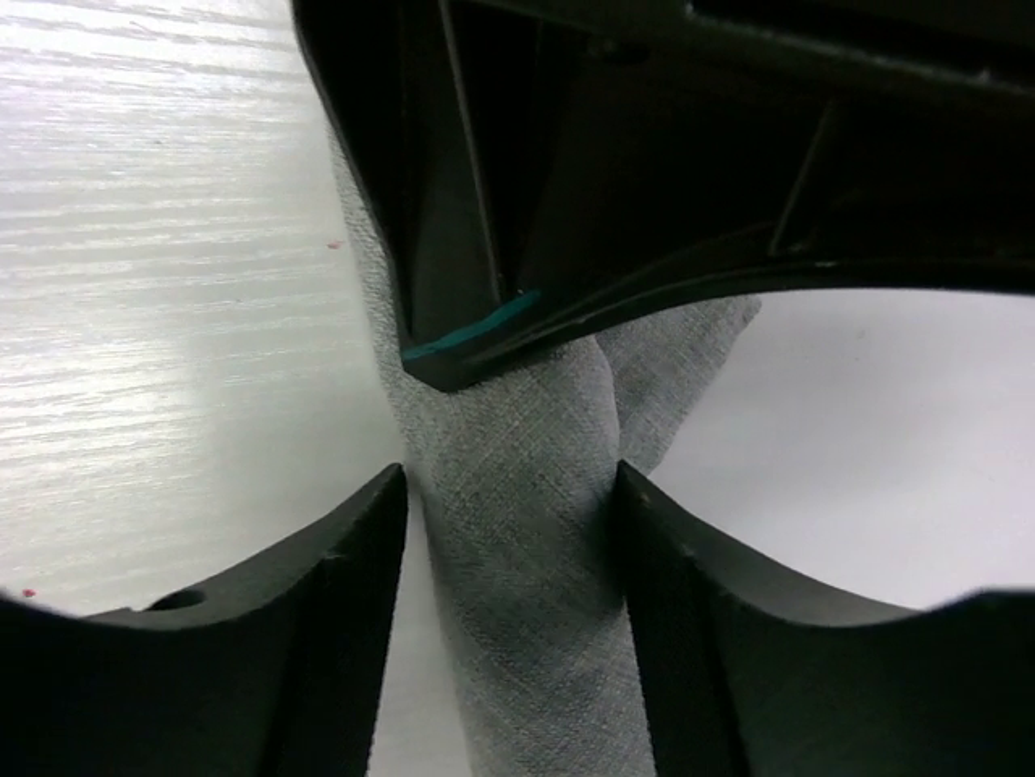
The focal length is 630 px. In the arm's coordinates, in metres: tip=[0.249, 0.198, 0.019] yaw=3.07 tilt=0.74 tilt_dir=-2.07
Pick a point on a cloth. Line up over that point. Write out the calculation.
Cloth: at (515, 454)
Spot straight below the gripper: (506, 478)
Gap right in the image ≈ -0.005 m
Gap up in the image ≈ 0.012 m
Image right, in the arm's axes = (cos(yaw), sin(yaw)) = (cos(3.07), sin(3.07)) = (-0.997, 0.072)
Image up, in the arm's axes = (-sin(yaw), cos(yaw)) = (-0.072, -0.997)
Move = gap right × image right + gap up × image up = -0.005 × (-0.997, 0.072) + 0.012 × (-0.072, -0.997) = (0.004, -0.012) m
Target = tip + move = (0.249, 0.198) + (0.004, -0.012) = (0.253, 0.186) m
Length of the move = √(0.004² + (-0.012)²) = 0.013 m
Already lined up (within 0.02 m)? 0.013 < 0.02, so yes
